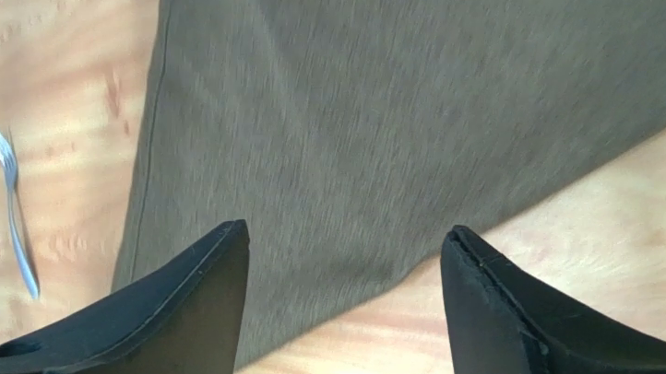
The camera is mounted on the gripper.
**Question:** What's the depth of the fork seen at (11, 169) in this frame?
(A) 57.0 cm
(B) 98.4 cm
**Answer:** (A)

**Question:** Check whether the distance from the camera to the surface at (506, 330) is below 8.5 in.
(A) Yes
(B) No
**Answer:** (A)

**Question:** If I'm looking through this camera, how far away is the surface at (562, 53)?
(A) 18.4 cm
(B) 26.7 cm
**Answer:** (B)

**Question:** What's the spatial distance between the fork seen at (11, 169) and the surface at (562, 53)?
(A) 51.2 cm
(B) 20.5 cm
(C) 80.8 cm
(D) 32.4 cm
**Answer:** (A)

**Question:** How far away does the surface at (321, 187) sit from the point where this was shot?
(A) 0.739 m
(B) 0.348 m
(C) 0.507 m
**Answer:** (B)

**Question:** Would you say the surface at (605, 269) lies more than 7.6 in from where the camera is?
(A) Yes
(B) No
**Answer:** (A)

